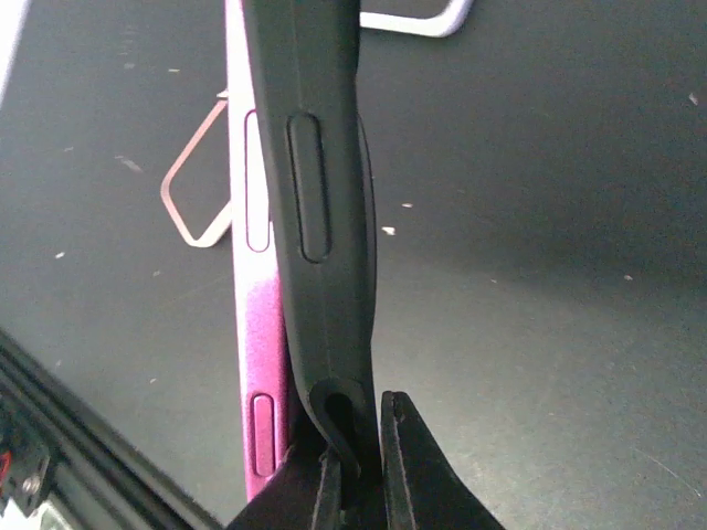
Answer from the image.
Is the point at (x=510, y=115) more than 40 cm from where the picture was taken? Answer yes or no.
No.
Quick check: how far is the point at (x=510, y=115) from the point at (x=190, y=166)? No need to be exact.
Roughly 25 cm.
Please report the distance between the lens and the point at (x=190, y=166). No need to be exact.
Roughly 35 cm.
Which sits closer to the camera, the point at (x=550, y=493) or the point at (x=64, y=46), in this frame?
The point at (x=550, y=493).
